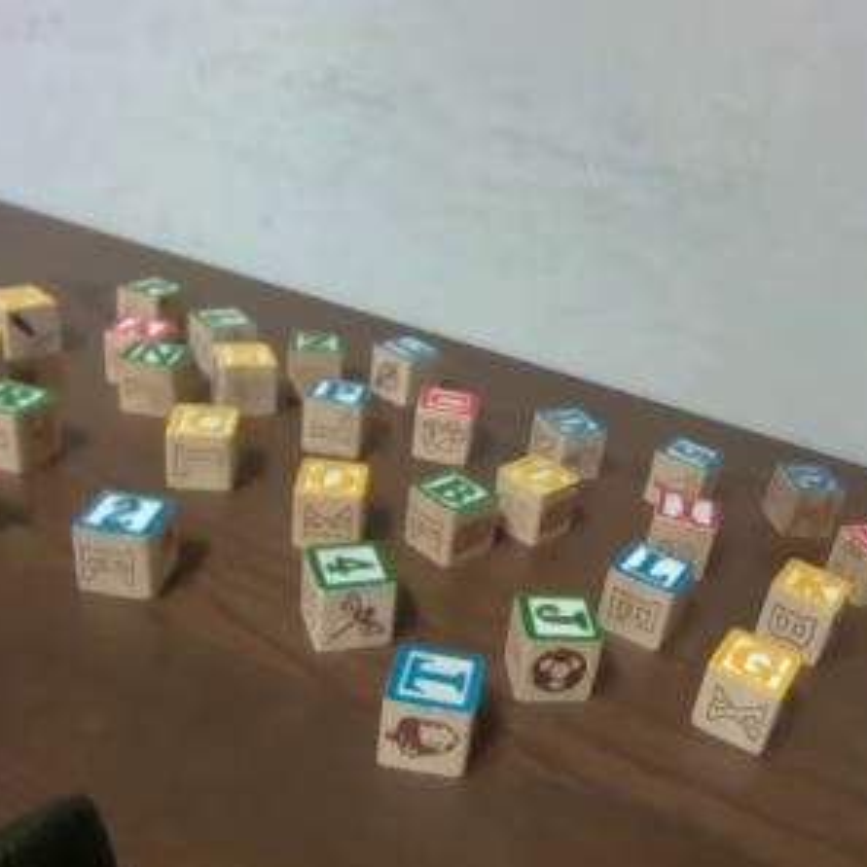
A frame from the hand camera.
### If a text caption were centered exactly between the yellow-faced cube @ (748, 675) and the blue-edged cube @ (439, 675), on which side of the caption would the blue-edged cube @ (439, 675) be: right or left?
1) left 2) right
1) left

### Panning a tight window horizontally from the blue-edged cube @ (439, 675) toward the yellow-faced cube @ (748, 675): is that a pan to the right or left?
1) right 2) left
1) right

